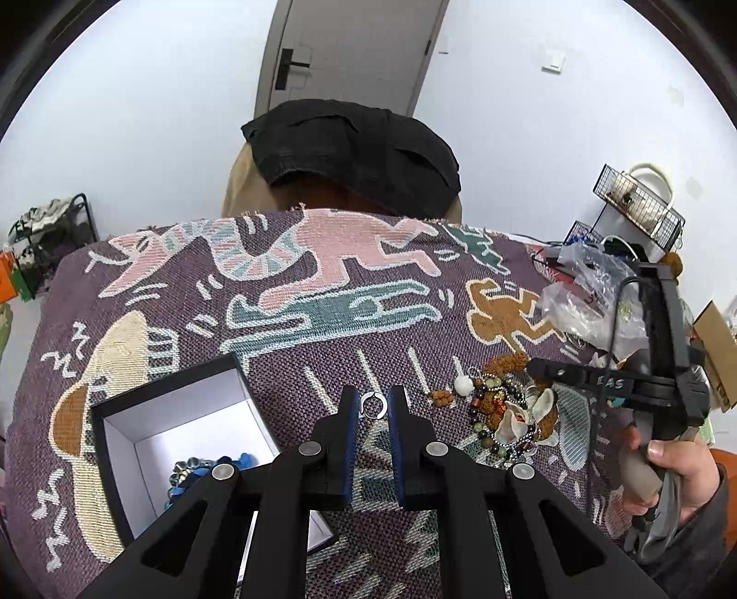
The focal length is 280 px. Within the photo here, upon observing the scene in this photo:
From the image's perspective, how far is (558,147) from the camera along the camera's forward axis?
0.67 meters

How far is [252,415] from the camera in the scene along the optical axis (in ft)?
0.59

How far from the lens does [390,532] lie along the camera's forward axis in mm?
146

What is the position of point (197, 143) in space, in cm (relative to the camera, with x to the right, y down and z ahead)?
(-87.5, -89.3, 102.8)

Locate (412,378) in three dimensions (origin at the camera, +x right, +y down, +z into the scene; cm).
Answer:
(3.5, 5.0, 23.9)

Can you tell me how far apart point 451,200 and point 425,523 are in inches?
23.25

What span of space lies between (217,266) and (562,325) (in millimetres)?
438

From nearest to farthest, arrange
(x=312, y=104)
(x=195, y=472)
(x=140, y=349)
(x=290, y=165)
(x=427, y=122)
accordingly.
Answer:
(x=195, y=472)
(x=140, y=349)
(x=290, y=165)
(x=312, y=104)
(x=427, y=122)

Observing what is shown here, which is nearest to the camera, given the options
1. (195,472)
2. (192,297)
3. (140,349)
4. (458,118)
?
(195,472)

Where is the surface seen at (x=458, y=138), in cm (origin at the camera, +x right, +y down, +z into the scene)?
(41.3, -86.1, 109.2)

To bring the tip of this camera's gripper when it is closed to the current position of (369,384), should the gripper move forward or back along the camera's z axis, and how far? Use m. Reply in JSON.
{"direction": "forward", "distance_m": 0.094}

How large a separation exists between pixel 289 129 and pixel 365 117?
0.555 ft

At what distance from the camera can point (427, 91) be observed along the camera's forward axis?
1.17 meters

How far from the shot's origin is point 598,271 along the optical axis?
36.8 cm

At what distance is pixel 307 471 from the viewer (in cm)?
7.0

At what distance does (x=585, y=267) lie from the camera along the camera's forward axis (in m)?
0.35

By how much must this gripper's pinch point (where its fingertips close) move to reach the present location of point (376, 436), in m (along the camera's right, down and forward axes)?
(0.004, 0.049, 0.064)

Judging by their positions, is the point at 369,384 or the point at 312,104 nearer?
the point at 369,384

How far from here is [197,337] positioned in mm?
211

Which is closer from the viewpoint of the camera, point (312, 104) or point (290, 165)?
point (290, 165)

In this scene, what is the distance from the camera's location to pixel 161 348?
19.3 centimetres

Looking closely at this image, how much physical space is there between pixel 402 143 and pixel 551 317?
0.44m

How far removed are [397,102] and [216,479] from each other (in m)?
1.78

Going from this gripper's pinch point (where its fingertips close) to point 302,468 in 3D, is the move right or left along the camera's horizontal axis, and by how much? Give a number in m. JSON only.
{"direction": "left", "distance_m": 0.018}

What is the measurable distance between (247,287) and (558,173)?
3.265ft

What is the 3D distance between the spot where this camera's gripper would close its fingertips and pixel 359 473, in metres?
0.08

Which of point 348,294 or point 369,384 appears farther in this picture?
point 348,294
